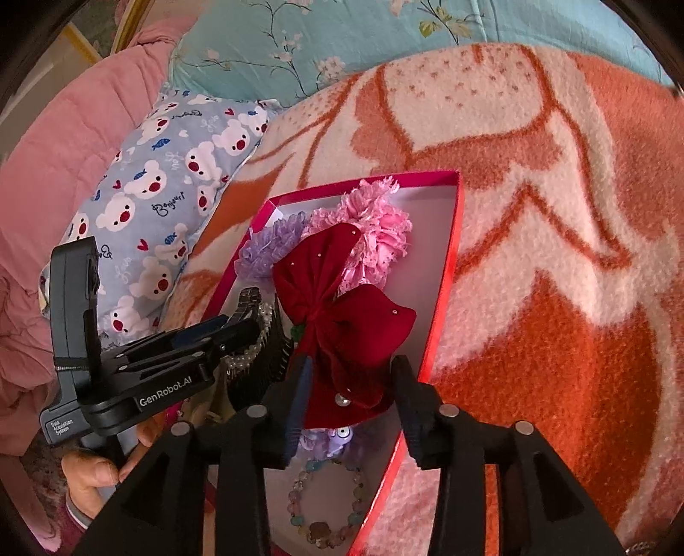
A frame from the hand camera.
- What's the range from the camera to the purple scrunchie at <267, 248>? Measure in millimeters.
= 223
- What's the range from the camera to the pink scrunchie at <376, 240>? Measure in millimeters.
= 163
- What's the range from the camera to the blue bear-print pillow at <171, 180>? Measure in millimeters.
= 321
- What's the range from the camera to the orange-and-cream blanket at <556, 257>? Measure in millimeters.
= 136
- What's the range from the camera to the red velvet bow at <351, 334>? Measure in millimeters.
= 128
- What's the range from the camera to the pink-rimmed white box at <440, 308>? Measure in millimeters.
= 133
